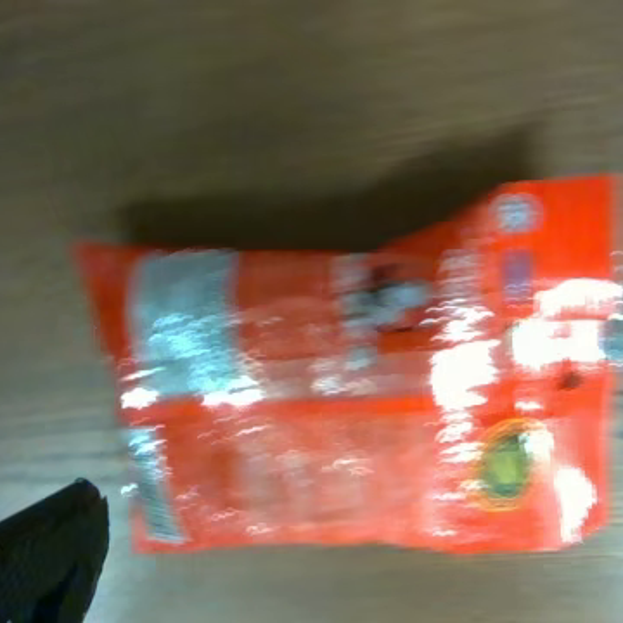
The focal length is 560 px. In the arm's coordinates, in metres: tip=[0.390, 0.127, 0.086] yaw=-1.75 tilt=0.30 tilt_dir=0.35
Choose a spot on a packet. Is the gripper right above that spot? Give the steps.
Packet: at (367, 390)
Going straight down, the gripper lands at: (408, 395)
Error right in the picture ≈ -0.011 m
Error up in the picture ≈ 0.001 m
Picture right, in the arm's axes = (cos(yaw), sin(yaw)) = (cos(-1.75), sin(-1.75)) = (-0.178, -0.984)
Picture up, in the arm's axes = (-sin(yaw), cos(yaw)) = (0.984, -0.178)
Move = error right × picture right + error up × picture up = -0.011 × (-0.178, -0.984) + 0.001 × (0.984, -0.178) = (0.003, 0.011) m
New position = tip + move = (0.390, 0.127) + (0.003, 0.011) = (0.393, 0.138) m
Distance to move = √(0.003² + 0.011²) = 0.011 m
Lined up (within 0.02 m)? 0.011 < 0.02, so yes
